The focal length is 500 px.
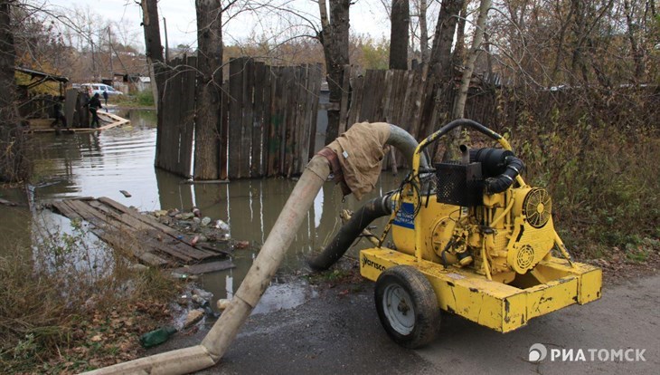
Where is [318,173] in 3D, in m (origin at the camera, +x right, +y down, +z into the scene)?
(-0.09, -0.11, 4.07)

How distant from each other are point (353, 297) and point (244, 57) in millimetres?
6456

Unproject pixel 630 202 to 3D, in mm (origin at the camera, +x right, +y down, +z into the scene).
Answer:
(4231, 210, 7043)

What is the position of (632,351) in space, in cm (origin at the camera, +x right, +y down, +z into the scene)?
(237, 129, 392)

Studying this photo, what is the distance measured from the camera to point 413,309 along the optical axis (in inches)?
148

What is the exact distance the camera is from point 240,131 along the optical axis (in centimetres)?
1040

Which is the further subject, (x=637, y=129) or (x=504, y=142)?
(x=637, y=129)

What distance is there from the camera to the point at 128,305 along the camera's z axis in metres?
4.47

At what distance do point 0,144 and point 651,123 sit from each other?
1186cm

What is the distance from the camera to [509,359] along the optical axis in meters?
3.82

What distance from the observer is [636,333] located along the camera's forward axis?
13.9 ft

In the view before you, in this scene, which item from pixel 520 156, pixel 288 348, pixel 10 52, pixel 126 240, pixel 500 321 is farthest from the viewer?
pixel 10 52

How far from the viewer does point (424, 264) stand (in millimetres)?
4191

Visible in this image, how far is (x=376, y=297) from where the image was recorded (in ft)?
13.7

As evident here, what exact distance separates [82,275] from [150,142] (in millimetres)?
14972

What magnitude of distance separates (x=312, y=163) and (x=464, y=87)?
584 cm

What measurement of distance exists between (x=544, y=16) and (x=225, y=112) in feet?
25.1

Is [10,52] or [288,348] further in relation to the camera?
[10,52]

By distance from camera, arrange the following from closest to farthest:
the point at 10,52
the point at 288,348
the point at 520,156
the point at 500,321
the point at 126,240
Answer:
the point at 500,321 → the point at 288,348 → the point at 126,240 → the point at 520,156 → the point at 10,52

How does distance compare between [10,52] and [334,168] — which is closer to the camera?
[334,168]

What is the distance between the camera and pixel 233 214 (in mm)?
8391

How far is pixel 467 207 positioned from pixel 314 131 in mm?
7206

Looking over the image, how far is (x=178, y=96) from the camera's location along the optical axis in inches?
437
